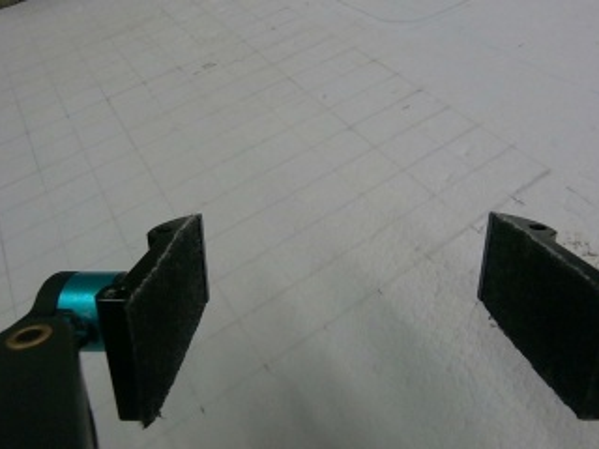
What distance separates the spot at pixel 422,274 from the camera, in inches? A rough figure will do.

6 inches

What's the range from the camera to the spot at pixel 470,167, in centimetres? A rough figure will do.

18 centimetres

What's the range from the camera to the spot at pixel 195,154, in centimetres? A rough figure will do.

20 centimetres

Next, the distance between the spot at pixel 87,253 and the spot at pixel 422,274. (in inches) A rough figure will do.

5 inches

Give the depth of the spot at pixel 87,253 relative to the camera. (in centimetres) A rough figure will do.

17 centimetres

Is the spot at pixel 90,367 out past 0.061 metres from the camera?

yes

